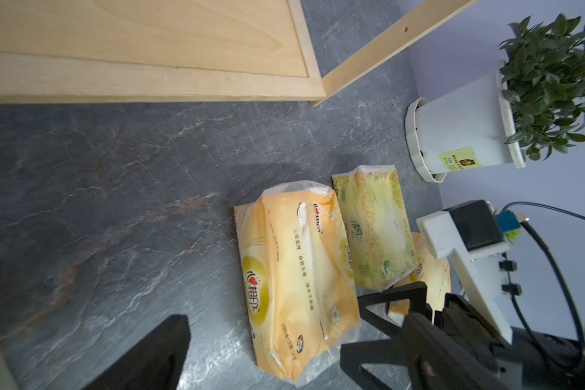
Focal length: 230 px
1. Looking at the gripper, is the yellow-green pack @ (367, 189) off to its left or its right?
right
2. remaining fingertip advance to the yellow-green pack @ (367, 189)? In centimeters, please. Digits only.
15.9
